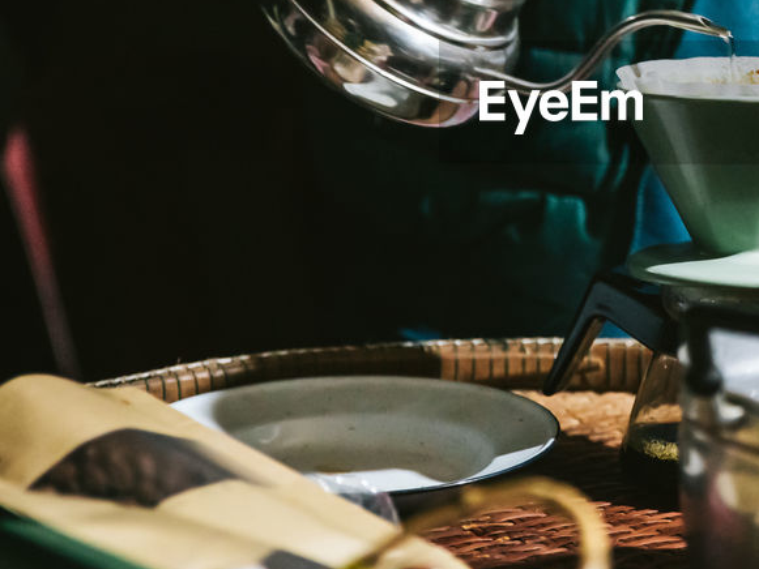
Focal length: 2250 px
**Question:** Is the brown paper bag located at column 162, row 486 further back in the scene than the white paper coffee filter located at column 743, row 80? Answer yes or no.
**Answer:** no

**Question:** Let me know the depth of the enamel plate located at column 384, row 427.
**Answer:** about 109.5 centimeters

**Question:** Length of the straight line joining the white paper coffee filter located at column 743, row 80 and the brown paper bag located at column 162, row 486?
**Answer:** about 35.7 centimeters

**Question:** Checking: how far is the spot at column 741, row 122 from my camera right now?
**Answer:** about 98.6 centimeters

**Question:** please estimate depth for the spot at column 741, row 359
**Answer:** about 91.2 centimeters

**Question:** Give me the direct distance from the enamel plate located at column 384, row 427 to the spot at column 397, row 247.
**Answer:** about 30.6 centimeters

